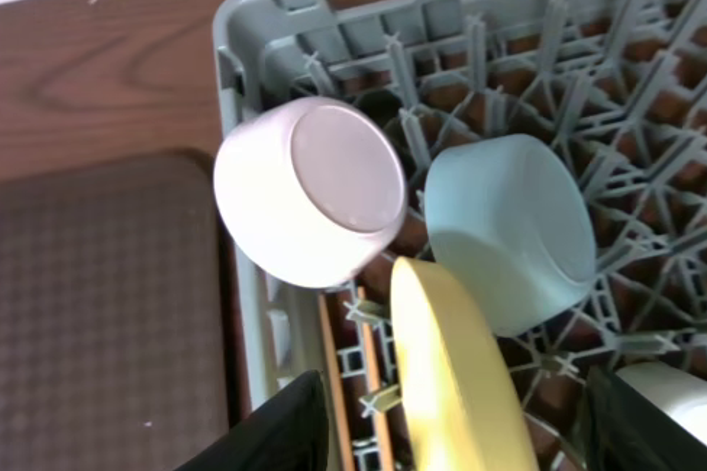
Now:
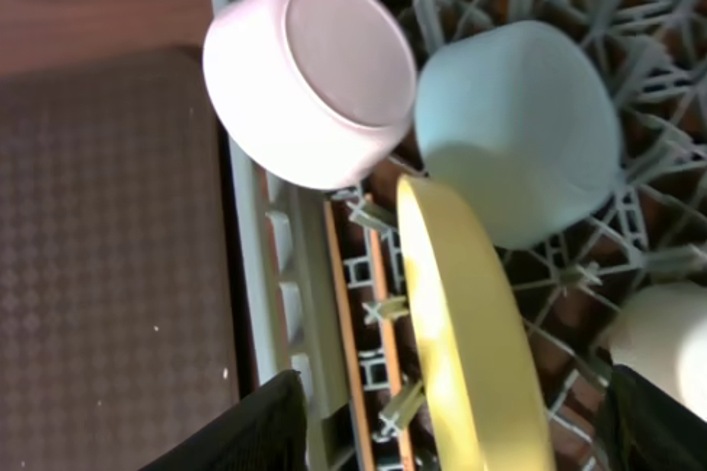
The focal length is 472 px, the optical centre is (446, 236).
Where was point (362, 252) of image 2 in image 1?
[355, 343]
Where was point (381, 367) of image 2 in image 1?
[375, 455]
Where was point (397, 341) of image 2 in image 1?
[390, 429]
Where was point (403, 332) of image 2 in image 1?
[395, 420]
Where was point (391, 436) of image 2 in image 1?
out of view
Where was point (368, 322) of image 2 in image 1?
[364, 416]
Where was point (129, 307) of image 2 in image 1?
[123, 402]
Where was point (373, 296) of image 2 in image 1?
[365, 385]
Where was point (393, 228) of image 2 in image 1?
[384, 319]
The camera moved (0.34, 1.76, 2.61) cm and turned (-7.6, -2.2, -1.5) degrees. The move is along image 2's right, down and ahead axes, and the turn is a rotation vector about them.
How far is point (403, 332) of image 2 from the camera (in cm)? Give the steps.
Match in image 1: (395, 420)
Lens distortion: small
Without the rotation = (395, 420) rotated by (7.6, 2.2, 1.5) degrees = (411, 349)
Parallax in y = 349 - 332 = 17 px
Pixels from centre = 349 - 236 = 113 px
Depth = (focal length * move down - pixels from centre * move ahead) / parallax = (472 * 1.76 - 113 * 2.61) / 17 = (830.72 - 294.93) / 17 = 535.79 / 17 = 31.5 cm
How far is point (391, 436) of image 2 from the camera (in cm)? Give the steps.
Match in image 1: out of view, so can't triangulate
Depth by eye ~ 30.3 cm
